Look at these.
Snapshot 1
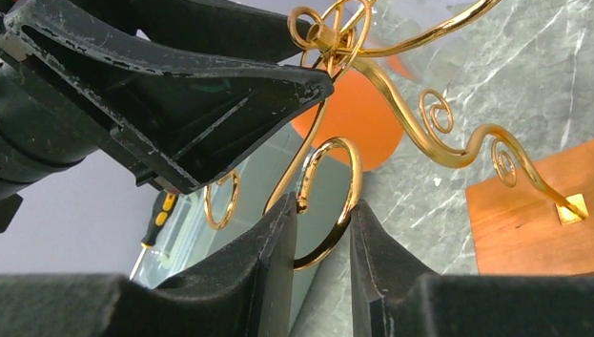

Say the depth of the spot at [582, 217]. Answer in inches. 14.0 in
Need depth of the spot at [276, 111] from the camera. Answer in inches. 7.8 in
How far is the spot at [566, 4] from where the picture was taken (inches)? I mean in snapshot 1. 17.7 in
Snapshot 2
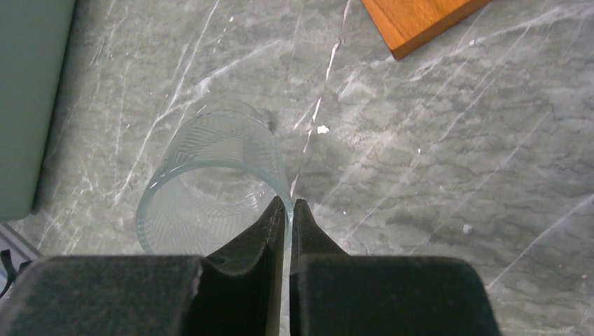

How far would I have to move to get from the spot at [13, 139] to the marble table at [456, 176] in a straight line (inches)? 17.6 in
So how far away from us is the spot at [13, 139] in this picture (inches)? 13.4 in
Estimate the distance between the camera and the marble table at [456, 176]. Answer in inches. 7.1 in
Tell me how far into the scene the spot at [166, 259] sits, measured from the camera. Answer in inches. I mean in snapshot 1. 23.8 in
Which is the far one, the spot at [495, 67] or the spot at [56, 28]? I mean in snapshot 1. The spot at [495, 67]
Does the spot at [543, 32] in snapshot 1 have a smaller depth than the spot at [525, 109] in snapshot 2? No
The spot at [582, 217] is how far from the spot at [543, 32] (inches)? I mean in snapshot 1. 9.4 in
